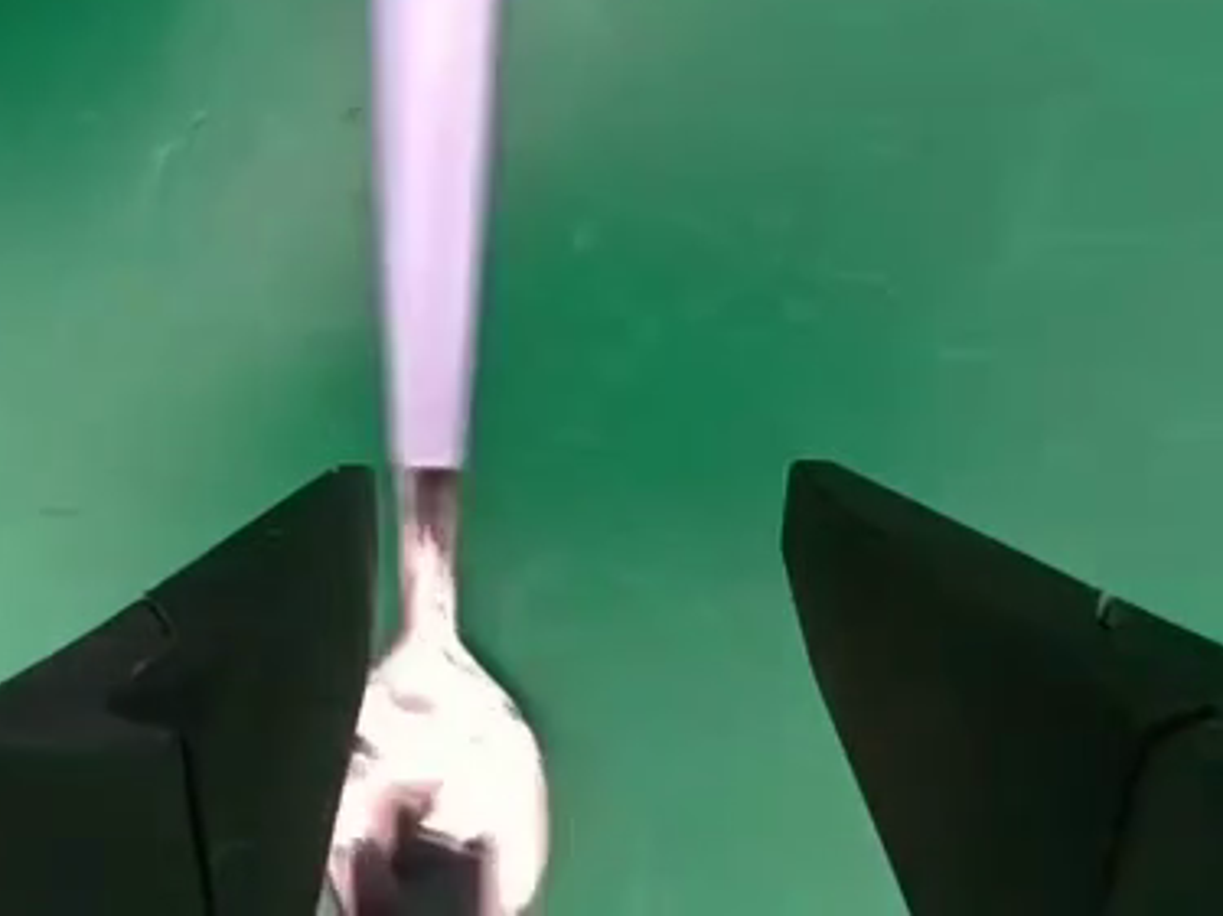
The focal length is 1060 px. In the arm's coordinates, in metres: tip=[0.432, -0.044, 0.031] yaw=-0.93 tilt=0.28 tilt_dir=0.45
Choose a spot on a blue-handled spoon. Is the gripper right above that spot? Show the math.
Blue-handled spoon: pixel (432, 135)
Spot straight below the gripper: (548, 472)
Offset right in the image ≈ -0.015 m
Offset up in the image ≈ 0.042 m
Image right, in the arm's axes = (cos(yaw), sin(yaw)) = (cos(-0.93), sin(-0.93)) = (0.598, -0.802)
Image up, in the arm's axes = (-sin(yaw), cos(yaw)) = (0.802, 0.598)
Move = offset right × image right + offset up × image up = -0.015 × (0.598, -0.802) + 0.042 × (0.802, 0.598) = (0.025, 0.037) m
New position = tip + move = (0.432, -0.044) + (0.025, 0.037) = (0.457, -0.007) m
Distance to move = √(0.025² + 0.037²) = 0.045 m
Lined up (within 0.02 m)? 0.045 ≥ 0.02, so no
